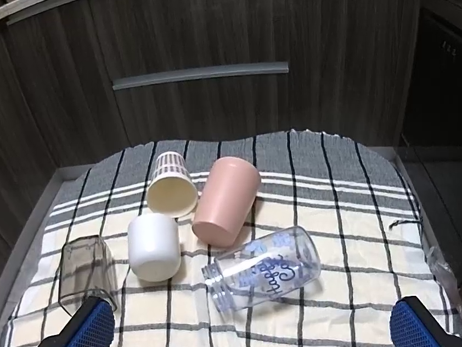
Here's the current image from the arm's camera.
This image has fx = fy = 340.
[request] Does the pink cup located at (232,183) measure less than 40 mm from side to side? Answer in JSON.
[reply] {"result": false}
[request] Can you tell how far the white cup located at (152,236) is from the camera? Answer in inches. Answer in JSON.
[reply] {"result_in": 15.3}
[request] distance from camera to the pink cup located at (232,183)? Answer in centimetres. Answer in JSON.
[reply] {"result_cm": 43.8}
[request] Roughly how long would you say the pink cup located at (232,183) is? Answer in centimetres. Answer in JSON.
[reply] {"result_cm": 12.1}
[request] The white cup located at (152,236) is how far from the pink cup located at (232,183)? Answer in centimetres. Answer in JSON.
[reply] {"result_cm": 12.2}
